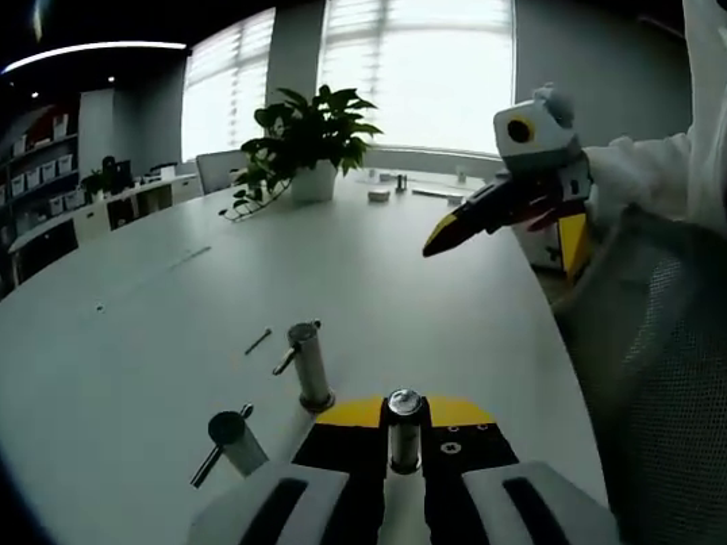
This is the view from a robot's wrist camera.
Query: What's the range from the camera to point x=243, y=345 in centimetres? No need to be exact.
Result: 25 cm
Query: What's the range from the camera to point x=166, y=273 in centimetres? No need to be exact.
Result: 39 cm
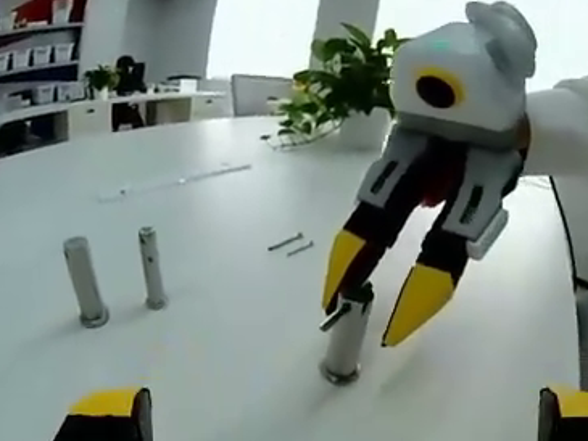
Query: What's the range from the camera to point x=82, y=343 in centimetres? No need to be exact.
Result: 20 cm
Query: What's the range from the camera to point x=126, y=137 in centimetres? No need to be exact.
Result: 88 cm
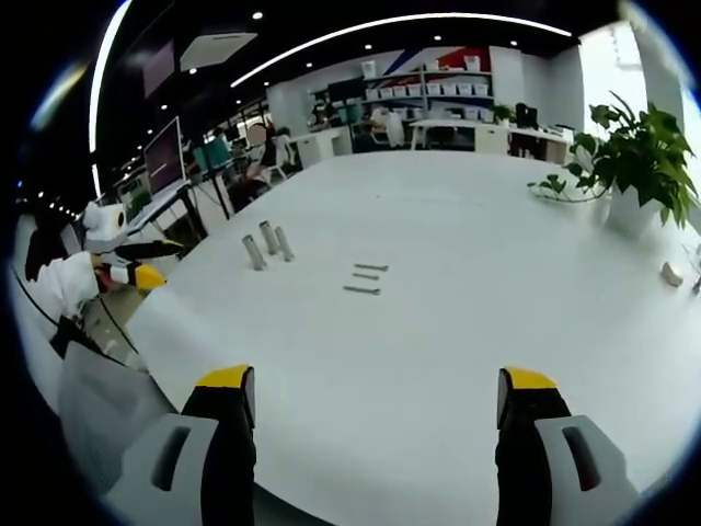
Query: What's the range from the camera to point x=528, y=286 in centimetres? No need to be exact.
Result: 26 cm
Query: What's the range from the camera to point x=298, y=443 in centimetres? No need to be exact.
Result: 16 cm
